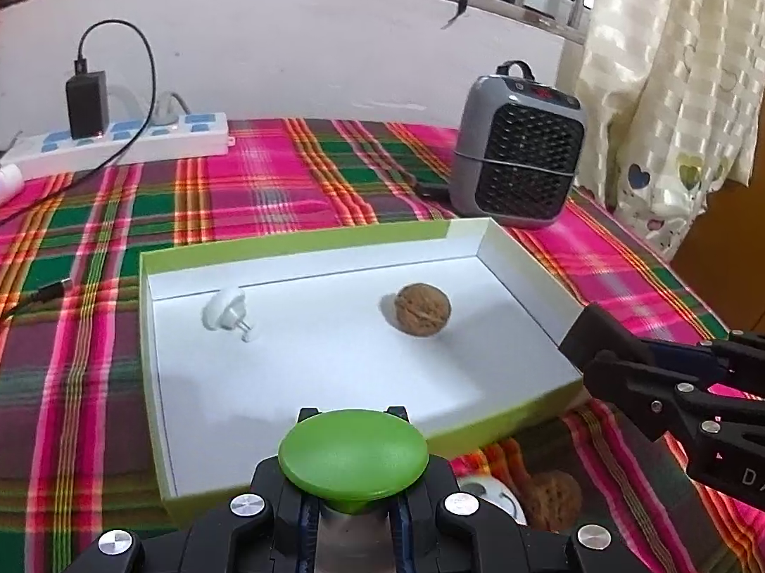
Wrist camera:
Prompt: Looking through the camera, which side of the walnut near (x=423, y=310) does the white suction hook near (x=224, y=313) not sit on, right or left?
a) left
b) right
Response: b

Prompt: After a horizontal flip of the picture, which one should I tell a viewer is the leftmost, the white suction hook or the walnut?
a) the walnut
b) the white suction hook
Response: a

